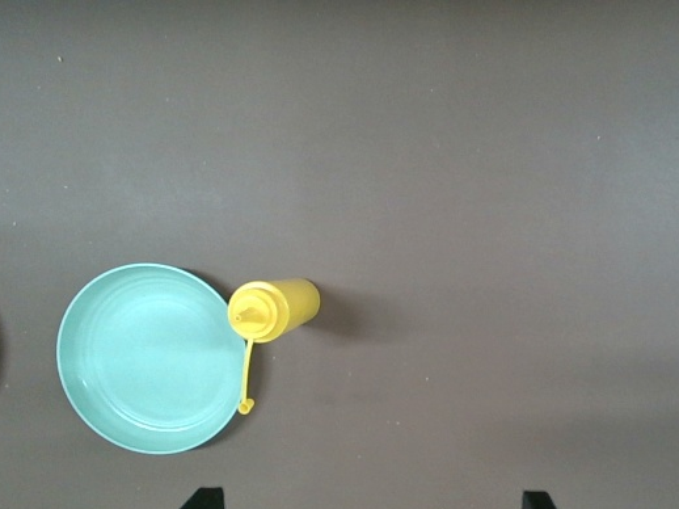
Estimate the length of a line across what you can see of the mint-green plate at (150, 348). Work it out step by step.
Physical size ≈ 19.7 cm
Opposite edges: (139, 452), (159, 266)
Size in pixels = √((159 - 139)² + (452 - 266)²) = 187 px
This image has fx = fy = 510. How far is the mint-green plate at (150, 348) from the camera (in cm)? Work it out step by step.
Distance from the camera = focal length · physical size / size in pixels = 510 · 19.7 / 187 = 53.7 cm
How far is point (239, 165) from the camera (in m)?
0.513
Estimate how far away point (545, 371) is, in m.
0.528
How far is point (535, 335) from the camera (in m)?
0.523
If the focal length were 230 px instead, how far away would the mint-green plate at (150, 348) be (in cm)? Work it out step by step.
Distance from the camera = focal length · physical size / size in pixels = 230 · 19.7 / 187 = 24.2 cm
